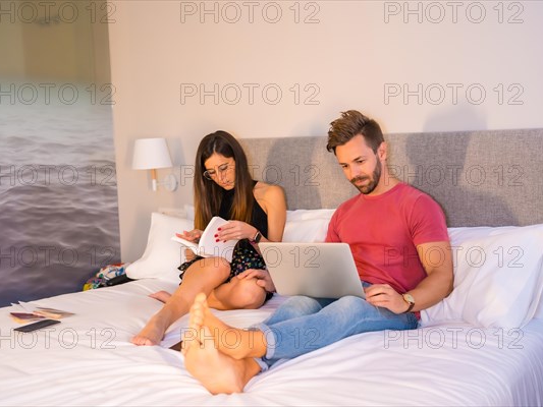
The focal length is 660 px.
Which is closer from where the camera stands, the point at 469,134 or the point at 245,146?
the point at 469,134

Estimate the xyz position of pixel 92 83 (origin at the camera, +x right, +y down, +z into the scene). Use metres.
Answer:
(-1.09, -0.73, 4.04)

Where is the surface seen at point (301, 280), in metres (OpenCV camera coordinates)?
(0.10, 0.27, 2.30)

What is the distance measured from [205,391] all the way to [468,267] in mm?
1119

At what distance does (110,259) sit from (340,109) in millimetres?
1896

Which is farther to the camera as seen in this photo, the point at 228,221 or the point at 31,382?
the point at 228,221

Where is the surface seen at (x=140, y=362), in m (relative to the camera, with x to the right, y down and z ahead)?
(-0.37, 0.45, 1.89)

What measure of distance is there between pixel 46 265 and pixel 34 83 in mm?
1038

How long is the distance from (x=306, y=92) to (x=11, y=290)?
77.5 inches

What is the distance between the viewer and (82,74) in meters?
3.98

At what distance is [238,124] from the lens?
351cm

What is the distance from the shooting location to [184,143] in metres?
3.79

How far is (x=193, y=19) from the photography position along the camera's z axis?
3.67 meters

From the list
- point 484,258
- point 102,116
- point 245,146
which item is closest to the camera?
point 484,258

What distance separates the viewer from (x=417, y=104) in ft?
9.41

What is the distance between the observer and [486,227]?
2.63 metres

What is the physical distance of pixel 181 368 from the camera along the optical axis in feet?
6.17

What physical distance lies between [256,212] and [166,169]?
1.15 meters

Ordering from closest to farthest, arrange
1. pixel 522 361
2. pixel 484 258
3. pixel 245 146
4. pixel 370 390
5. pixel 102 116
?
pixel 370 390 → pixel 522 361 → pixel 484 258 → pixel 245 146 → pixel 102 116

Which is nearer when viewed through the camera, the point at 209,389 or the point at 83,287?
the point at 209,389

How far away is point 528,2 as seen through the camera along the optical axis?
8.44 ft

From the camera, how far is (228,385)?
1698mm

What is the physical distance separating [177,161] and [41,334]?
1746 millimetres
